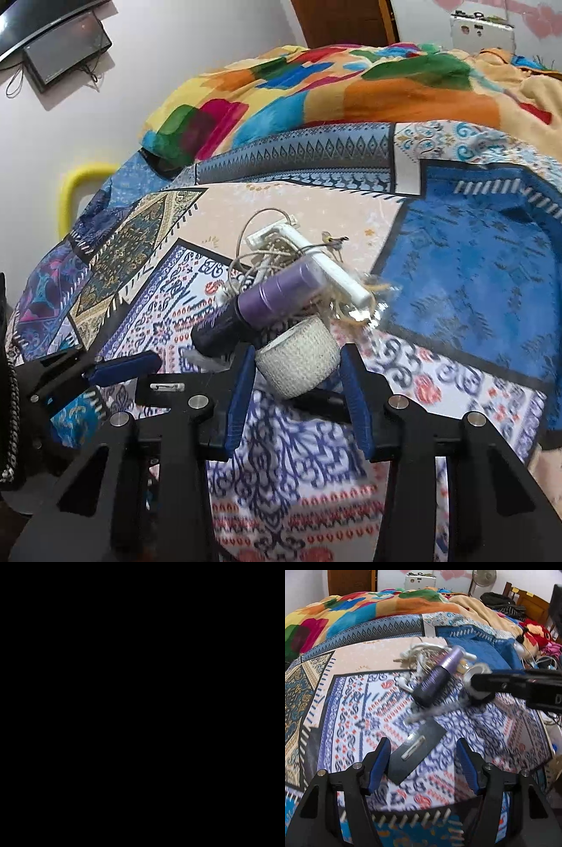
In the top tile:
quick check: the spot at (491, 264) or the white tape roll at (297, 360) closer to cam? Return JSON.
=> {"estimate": "white tape roll at (297, 360)"}
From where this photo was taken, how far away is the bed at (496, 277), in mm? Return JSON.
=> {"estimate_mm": 127}
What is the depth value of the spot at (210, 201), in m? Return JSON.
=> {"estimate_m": 0.275}
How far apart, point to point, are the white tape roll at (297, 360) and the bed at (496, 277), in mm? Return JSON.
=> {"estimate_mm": 134}
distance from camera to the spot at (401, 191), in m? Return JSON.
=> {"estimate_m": 0.240}
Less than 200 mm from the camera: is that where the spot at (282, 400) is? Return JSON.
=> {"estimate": true}
